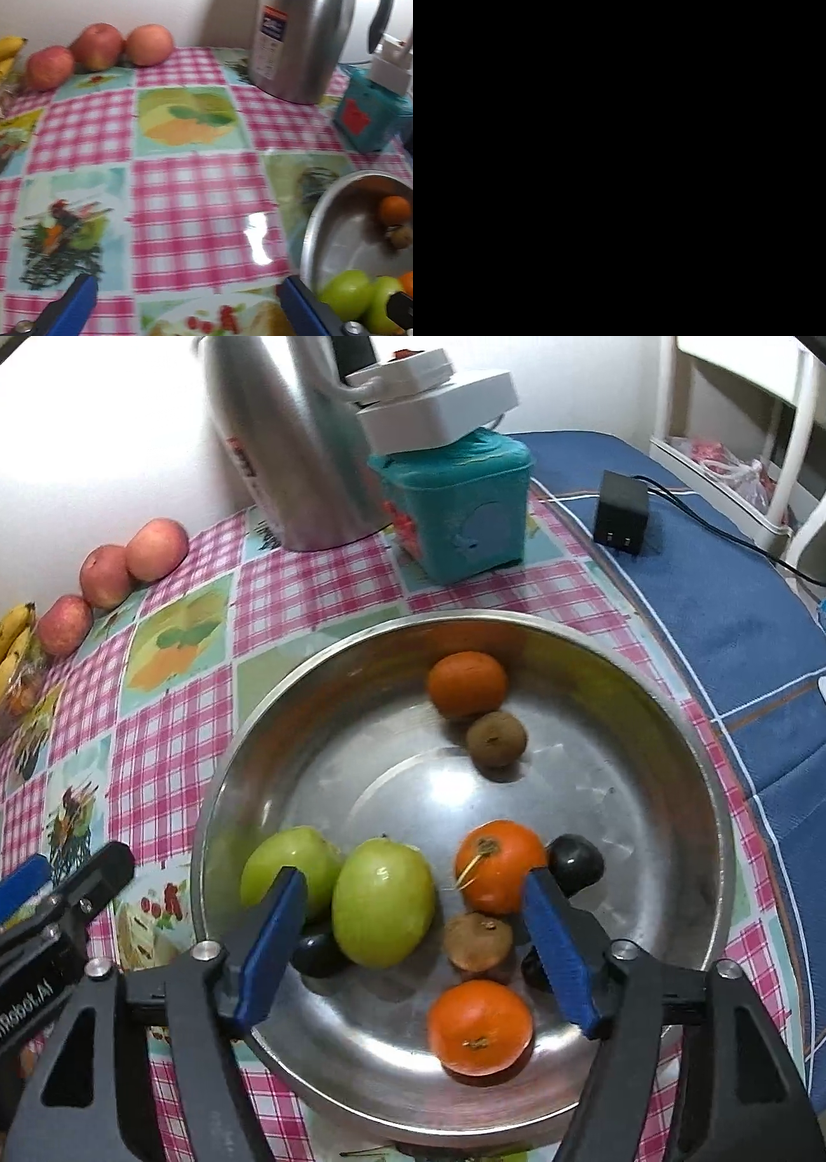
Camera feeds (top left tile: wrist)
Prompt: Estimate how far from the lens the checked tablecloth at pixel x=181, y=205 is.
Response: approximately 19.9 cm

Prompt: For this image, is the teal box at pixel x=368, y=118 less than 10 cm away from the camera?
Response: no

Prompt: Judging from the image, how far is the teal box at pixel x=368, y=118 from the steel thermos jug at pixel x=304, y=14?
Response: approximately 13.5 cm

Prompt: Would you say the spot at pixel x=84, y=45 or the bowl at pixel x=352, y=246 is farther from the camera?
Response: the spot at pixel x=84, y=45

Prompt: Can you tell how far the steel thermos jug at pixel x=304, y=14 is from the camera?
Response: approximately 21.9 cm

